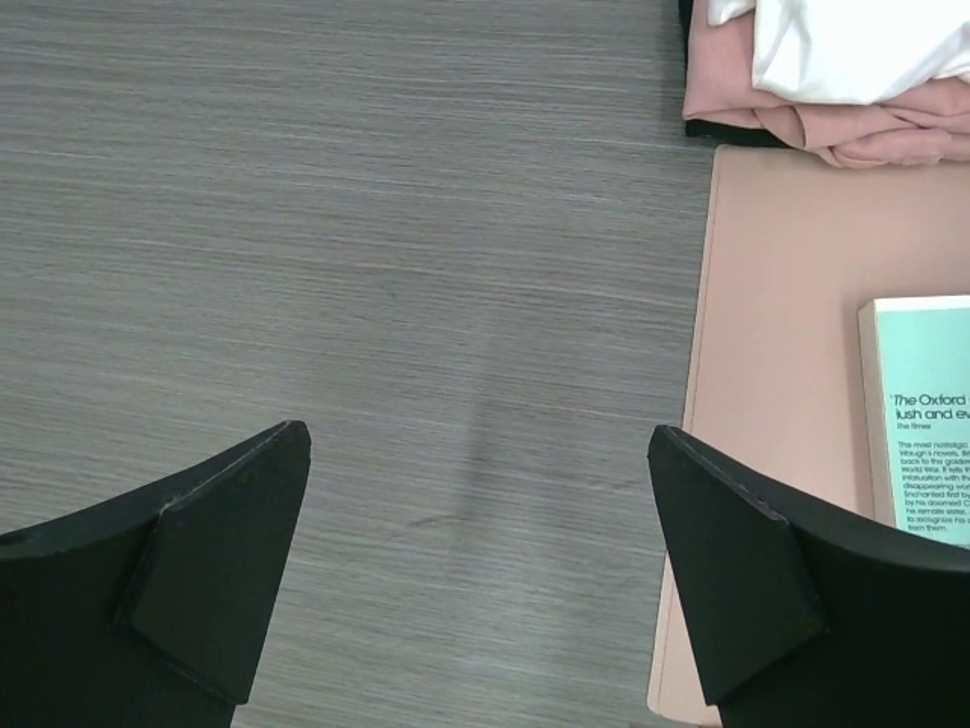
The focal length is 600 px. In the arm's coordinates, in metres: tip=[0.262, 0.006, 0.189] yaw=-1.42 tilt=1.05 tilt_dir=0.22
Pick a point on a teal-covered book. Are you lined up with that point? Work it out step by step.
Teal-covered book: at (919, 410)
Spot straight below the gripper: (516, 453)
Gap right in the image: about 0.187 m
Gap up in the image: about 0.020 m
Image right, in the arm's axes = (cos(yaw), sin(yaw)) = (cos(-1.42), sin(-1.42)) = (0.150, -0.989)
Image up, in the arm's axes = (-sin(yaw), cos(yaw)) = (0.989, 0.150)
Move = gap right * image right + gap up * image up = 0.187 * (0.150, -0.989) + 0.020 * (0.989, 0.150) = (0.048, -0.182) m
Goal = tip + move = (0.262, 0.006) + (0.048, -0.182) = (0.310, -0.176) m
Length of the move = sqrt(0.048^2 + (-0.182)^2) = 0.188 m
Lined up (within 0.02 m)? 0.188 >= 0.02, so no
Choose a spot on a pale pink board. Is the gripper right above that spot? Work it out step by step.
Pale pink board: at (775, 379)
Spot straight below the gripper: (516, 453)
Gap right in the image: about 0.135 m
Gap up in the image: about 0.038 m
Image right, in the arm's axes = (cos(yaw), sin(yaw)) = (cos(-1.42), sin(-1.42)) = (0.150, -0.989)
Image up, in the arm's axes = (-sin(yaw), cos(yaw)) = (0.989, 0.150)
Move = gap right * image right + gap up * image up = 0.135 * (0.150, -0.989) + 0.038 * (0.989, 0.150) = (0.058, -0.128) m
Goal = tip + move = (0.262, 0.006) + (0.058, -0.128) = (0.320, -0.122) m
Length of the move = sqrt(0.058^2 + (-0.128)^2) = 0.141 m
Lined up (within 0.02 m)? 0.141 >= 0.02, so no
